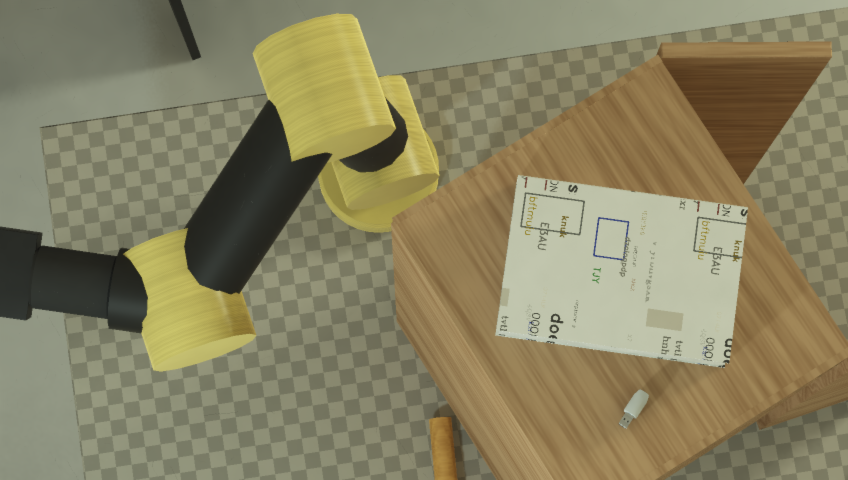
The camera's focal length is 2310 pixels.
Input: What's the z-distance of the book located at 622,271 from the camera?
Options: 2.97 metres | 1.97 metres
Output: 1.97 metres
Input: The book located at 622,271 from the plug located at 634,408, distance?
Options: 0.12 metres | 0.22 metres | 0.80 metres | 0.42 metres
Output: 0.12 metres
Input: Checking: how far is the spot at 145,276 from the spot at 455,405?
Options: 0.22 metres | 0.05 metres | 0.10 metres | 0.45 metres
Output: 0.45 metres
